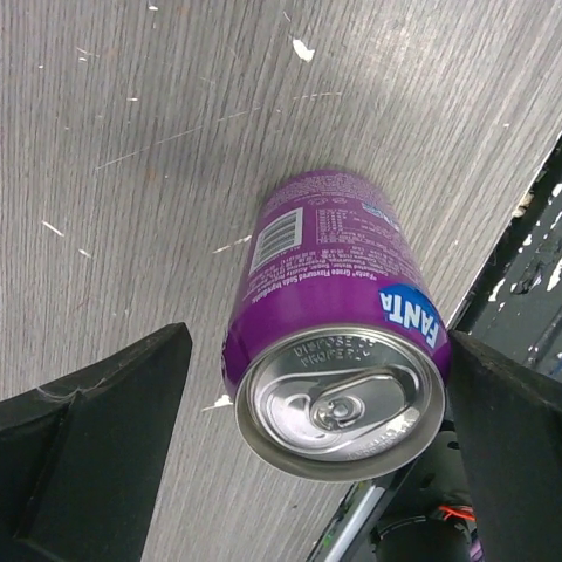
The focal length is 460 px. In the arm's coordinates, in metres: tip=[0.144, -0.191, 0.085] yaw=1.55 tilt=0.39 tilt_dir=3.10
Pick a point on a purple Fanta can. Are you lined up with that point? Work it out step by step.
Purple Fanta can: at (334, 340)
Spot straight below the gripper: (315, 335)
Gap right in the picture ≈ 0.004 m
Gap up in the picture ≈ 0.024 m
Picture right, in the arm's axes = (cos(yaw), sin(yaw)) = (cos(1.55), sin(1.55)) = (0.021, 1.000)
Picture up, in the arm's axes = (-sin(yaw), cos(yaw)) = (-1.000, 0.021)
Move = gap right * picture right + gap up * picture up = 0.004 * (0.021, 1.000) + 0.024 * (-1.000, 0.021) = (-0.024, 0.005) m
Goal = tip + move = (0.144, -0.191) + (-0.024, 0.005) = (0.120, -0.186) m
Distance to move = sqrt((-0.024)^2 + 0.005^2) = 0.025 m
Lined up (within 0.02 m)? 0.025 >= 0.02, so no
